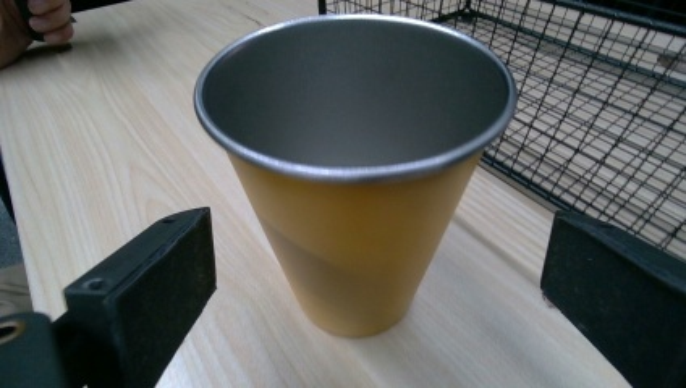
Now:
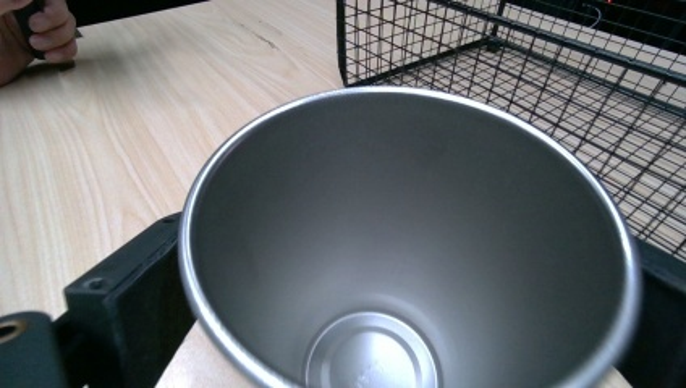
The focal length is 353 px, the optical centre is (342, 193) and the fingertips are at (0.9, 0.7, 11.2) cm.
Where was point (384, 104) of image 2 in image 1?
[349, 29]
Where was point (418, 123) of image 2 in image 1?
[378, 42]
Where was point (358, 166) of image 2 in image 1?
[331, 84]
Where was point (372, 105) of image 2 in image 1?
[340, 31]
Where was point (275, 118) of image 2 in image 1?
[259, 38]
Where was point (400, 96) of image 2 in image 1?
[362, 21]
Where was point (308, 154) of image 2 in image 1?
[288, 71]
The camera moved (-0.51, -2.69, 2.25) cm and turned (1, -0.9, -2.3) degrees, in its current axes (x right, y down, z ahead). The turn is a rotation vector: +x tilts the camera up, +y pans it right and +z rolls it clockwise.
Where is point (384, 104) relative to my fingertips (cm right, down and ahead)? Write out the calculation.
Same point in image 1: (349, 29)
Lens distortion: small
Without the rotation = (349, 29) rotated by (-1, 0.9, 2.3) degrees = (361, 37)
Disparity in y = 37 - 104 = -67 px
Pixels from centre = 37 - 193 = -156 px
Depth = (focal length × move down - pixels from centre × move ahead) / disparity = (353 × (-2.69) - (-156) × 2.25) / (-67) = (-949.57 - (-351)) / (-67) = -598.57 / (-67) = 8.9 cm
Right of the camera = (x - centre x) × depth / focal length = (384 - 342) × 8.9 / 353 = 1.1 cm
Down from the camera = (y - centre y) × depth / focal length = (104 - 193) × 8.9 / 353 = -2.2 cm
Offset = (right, down, depth) - fingertips = (1.1, -2.2, 8.9) - (0.9, 0.7, 11.2) = (0.2, -2.9, -2.3) cm
Between the fingers? no
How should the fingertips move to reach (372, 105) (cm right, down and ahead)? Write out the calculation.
Same point in image 1: (340, 31)
Lens distortion: small
Without the rotation = (340, 31) rotated by (-1, 0.9, 2.3) degrees = (352, 39)
Disparity in y = 39 - 105 = -66 px
Pixels from centre = 39 - 193 = -154 px
Depth = (focal length × move down - pixels from centre × move ahead) / disparity = (353 × (-2.69) - (-154) × 2.25) / (-66) = (-949.57 - (-346.5)) / (-66) = -603.07 / (-66) = 9.1 cm
Right of the camera = (x - centre x) × depth / focal length = (372 - 342) × 9.1 / 353 = 0.8 cm
Down from the camera = (y - centre y) × depth / focal length = (105 - 193) × 9.1 / 353 = -2.3 cm
Offset = (right, down, depth) - fingertips = (0.8, -2.3, 9.1) - (0.9, 0.7, 11.2) = (-0.1, -3.0, -2.1) cm
Between the fingers? no
